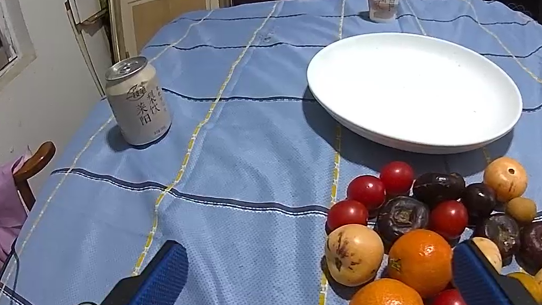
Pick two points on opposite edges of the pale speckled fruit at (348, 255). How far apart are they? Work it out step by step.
True size: about 3.8 cm
Opposite edges: (325, 255), (383, 255)
Size in pixels = 383 - 325 = 58 px
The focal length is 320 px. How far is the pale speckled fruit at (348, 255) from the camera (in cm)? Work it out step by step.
Distance = focal length * true size / size in pixels = 320 * 3.8 / 58 = 21.0 cm
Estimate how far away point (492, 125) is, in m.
0.321
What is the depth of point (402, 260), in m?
0.187
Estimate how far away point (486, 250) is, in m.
0.188
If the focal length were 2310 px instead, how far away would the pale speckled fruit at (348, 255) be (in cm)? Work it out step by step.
Distance = focal length * true size / size in pixels = 2310 * 3.8 / 58 = 151.3 cm
